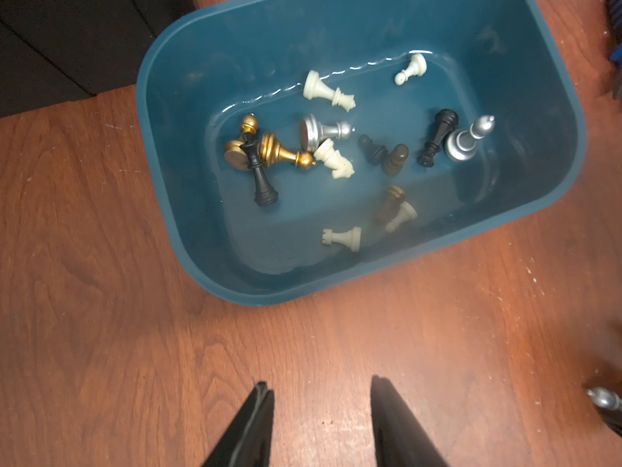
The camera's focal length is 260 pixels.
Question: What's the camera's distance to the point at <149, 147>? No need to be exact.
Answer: 15 cm

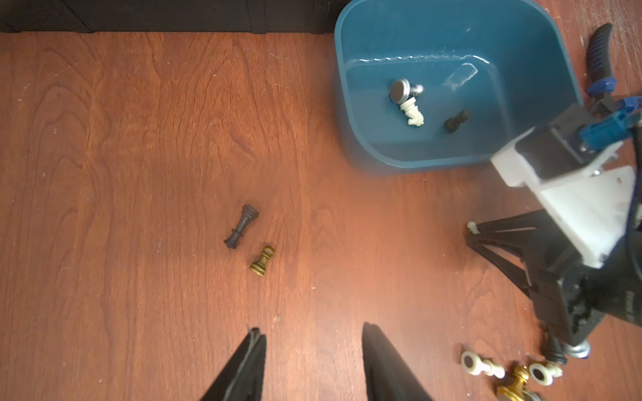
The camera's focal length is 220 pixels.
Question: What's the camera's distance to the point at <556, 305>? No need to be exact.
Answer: 16 cm

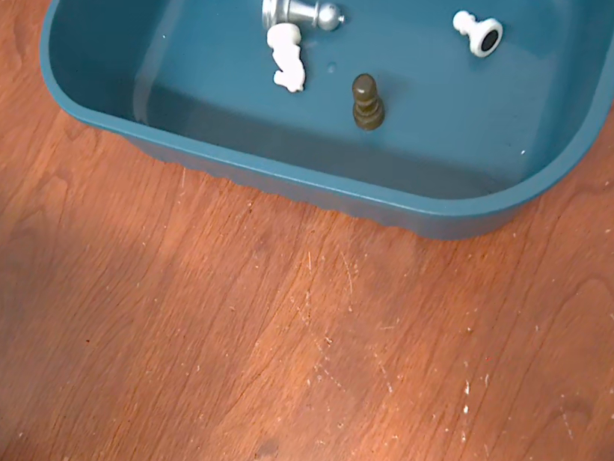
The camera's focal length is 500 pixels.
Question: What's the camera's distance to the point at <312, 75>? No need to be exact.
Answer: 28 cm

